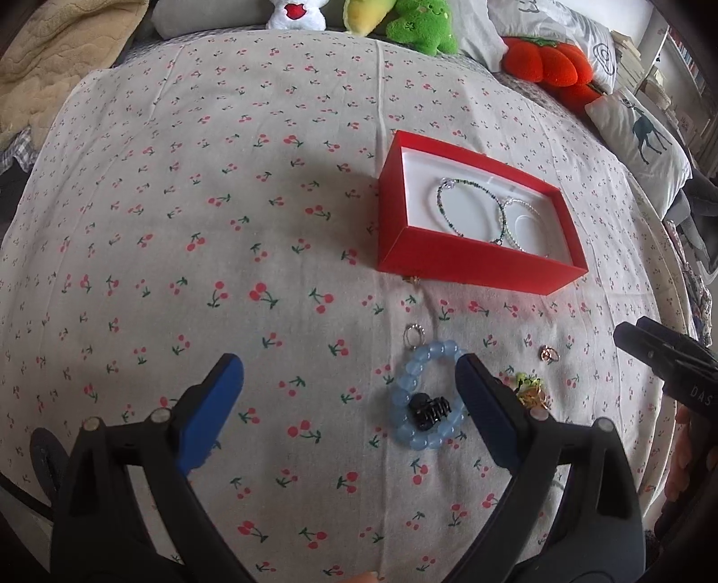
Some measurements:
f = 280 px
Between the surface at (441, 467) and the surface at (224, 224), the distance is 22 cm.
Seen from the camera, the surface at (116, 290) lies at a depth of 15 cm.
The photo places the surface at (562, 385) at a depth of 18 cm.
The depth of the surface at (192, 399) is 7 cm.
